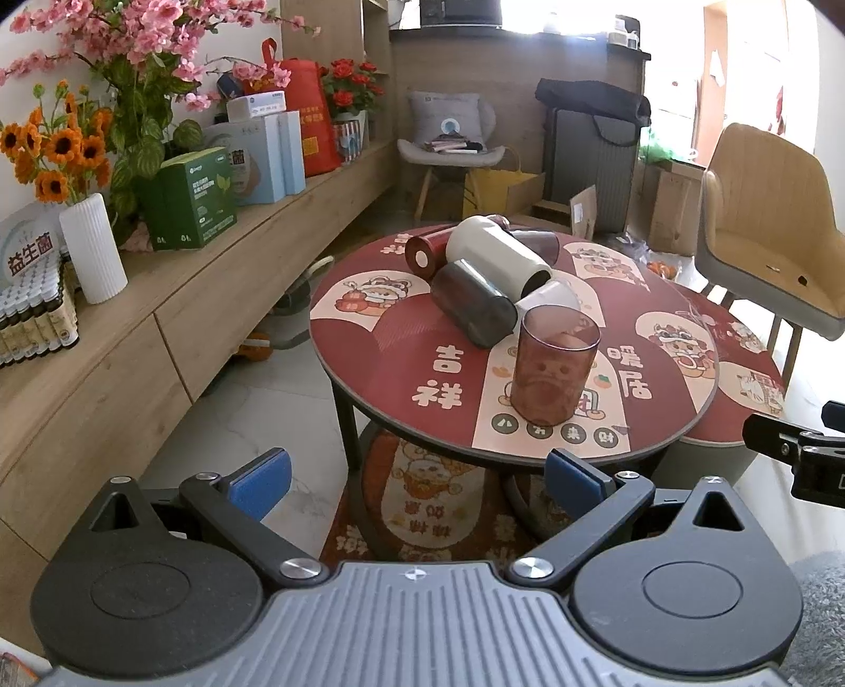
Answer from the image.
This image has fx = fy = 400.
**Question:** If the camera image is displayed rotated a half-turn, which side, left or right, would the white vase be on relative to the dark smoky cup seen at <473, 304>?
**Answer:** right

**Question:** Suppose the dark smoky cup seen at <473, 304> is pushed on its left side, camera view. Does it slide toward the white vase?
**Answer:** no

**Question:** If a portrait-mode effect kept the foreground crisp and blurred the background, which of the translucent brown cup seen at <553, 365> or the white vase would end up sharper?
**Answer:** the translucent brown cup

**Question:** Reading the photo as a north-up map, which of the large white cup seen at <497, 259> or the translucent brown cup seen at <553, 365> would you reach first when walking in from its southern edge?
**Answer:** the translucent brown cup

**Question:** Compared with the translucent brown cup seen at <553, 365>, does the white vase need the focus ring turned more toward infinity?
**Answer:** yes

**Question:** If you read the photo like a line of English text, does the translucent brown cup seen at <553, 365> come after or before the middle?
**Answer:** after

